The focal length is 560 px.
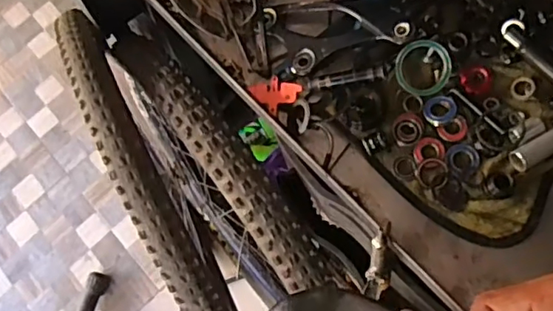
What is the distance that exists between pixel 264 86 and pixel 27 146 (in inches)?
45.81

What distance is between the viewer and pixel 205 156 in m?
0.73

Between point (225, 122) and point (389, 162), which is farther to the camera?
point (225, 122)

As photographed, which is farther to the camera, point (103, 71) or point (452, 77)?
point (103, 71)

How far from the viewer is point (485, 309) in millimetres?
292

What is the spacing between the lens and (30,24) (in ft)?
5.27

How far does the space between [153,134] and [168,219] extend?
0.47 m

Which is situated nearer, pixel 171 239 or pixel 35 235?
pixel 171 239

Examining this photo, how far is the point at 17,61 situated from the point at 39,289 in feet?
2.06

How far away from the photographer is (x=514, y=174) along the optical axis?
0.50m

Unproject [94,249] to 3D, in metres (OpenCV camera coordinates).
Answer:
(-0.446, 0.228, 1.405)

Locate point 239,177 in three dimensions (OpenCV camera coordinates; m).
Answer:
(-0.047, 0.027, 0.726)

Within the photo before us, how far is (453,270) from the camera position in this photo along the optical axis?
0.49m

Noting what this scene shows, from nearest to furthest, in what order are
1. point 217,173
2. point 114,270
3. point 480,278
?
1. point 480,278
2. point 217,173
3. point 114,270

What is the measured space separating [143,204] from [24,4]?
1161 millimetres

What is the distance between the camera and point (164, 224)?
0.74 metres

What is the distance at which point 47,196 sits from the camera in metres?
1.47

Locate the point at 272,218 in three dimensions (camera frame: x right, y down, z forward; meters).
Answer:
(-0.005, 0.080, 0.734)

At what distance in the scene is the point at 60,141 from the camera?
150.3 cm

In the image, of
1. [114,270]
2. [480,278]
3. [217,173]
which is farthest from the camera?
[114,270]

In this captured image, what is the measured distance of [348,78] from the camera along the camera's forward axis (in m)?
0.52

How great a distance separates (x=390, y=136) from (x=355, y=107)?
4.2 centimetres

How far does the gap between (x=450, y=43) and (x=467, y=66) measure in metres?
0.03
